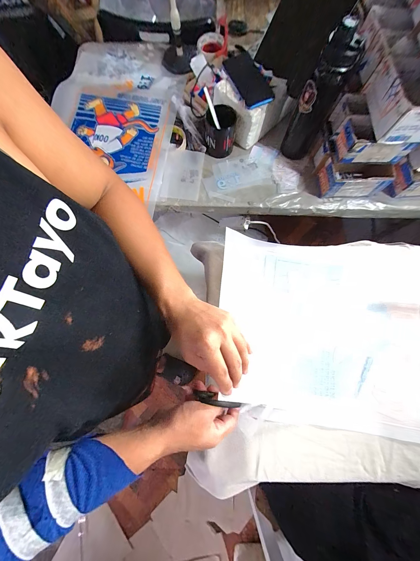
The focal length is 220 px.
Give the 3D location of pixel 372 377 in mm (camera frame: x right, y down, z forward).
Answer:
(287, 171, 396)

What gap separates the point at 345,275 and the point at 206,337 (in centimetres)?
32.3

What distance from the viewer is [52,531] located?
229 mm

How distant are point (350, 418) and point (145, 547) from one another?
54.81 inches

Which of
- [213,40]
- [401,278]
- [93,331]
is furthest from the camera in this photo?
[213,40]

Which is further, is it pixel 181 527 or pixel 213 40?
pixel 181 527

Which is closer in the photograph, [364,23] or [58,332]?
[58,332]

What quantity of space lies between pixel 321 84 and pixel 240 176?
0.840 ft

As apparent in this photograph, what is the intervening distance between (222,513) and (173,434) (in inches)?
49.09

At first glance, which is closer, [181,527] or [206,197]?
[206,197]

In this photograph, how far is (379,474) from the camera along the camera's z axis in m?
0.361

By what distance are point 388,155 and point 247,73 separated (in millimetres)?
432

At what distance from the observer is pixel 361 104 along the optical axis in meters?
0.503

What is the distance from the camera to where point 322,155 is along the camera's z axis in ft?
1.990

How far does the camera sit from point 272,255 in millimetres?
438

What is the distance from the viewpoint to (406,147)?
1.666 feet

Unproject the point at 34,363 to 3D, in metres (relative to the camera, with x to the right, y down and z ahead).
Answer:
(-0.141, 0.067, 0.180)

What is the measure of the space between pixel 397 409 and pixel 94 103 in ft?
3.434

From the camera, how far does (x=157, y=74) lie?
2.403ft

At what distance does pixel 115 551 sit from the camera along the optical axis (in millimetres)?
1085

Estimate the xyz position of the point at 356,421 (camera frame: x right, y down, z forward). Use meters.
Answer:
(0.246, 0.238, 0.378)

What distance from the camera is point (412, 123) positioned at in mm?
433

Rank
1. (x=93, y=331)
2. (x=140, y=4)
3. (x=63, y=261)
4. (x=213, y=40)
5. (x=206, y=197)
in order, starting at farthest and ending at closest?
1. (x=140, y=4)
2. (x=213, y=40)
3. (x=206, y=197)
4. (x=93, y=331)
5. (x=63, y=261)
